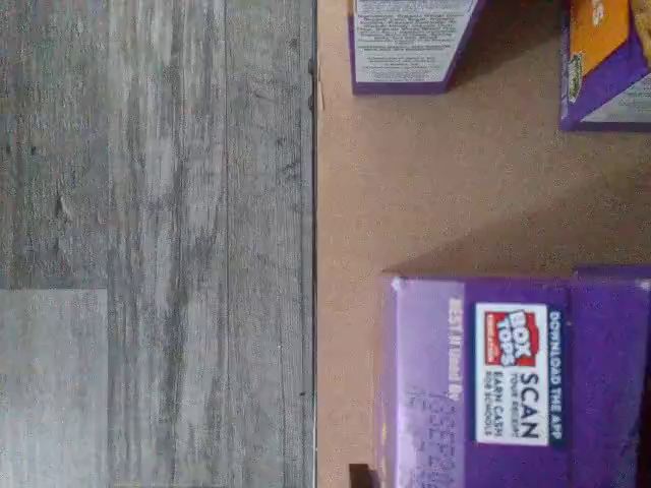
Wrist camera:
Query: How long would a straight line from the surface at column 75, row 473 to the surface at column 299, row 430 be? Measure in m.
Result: 0.144 metres
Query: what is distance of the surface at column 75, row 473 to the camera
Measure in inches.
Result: 15.3 inches
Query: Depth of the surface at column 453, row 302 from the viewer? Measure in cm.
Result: 11.2 centimetres
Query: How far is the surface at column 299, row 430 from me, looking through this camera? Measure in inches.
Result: 15.1 inches
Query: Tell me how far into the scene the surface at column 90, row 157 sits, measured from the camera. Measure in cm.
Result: 39.3 centimetres
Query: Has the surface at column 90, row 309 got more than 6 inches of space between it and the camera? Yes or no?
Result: Yes
